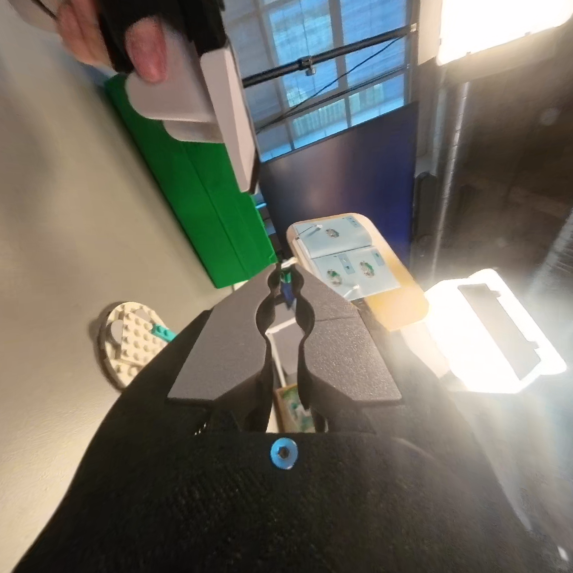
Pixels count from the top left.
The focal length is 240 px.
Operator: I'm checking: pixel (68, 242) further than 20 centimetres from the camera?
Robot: No.
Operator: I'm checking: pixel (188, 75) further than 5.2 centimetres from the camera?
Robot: Yes.
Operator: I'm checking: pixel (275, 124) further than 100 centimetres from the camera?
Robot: Yes.
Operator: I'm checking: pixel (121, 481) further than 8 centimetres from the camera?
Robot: No.
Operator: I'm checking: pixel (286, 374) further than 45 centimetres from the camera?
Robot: Yes.
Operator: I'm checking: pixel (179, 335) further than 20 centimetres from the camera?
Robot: No.
